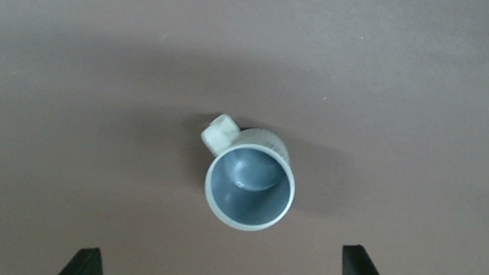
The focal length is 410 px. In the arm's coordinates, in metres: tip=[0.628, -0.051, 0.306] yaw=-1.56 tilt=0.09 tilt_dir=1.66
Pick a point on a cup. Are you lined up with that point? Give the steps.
Cup: at (250, 184)
Going straight down, the gripper lands at: (262, 122)
Offset right in the image ≈ -0.014 m
Offset up in the image ≈ -0.072 m
Image right, in the arm's axes = (cos(yaw), sin(yaw)) = (cos(-1.56), sin(-1.56)) = (0.011, -1.000)
Image up, in the arm's axes = (-sin(yaw), cos(yaw)) = (1.000, 0.011)
Move = offset right × image right + offset up × image up = -0.014 × (0.011, -1.000) + (-0.072) × (1.000, 0.011) = (-0.072, 0.013) m
New position = tip + move = (0.628, -0.051) + (-0.072, 0.013) = (0.556, -0.038) m
Length of the move = √((-0.072)² + 0.013²) = 0.073 m
Lined up (within 0.02 m)? 0.073 ≥ 0.02, so no
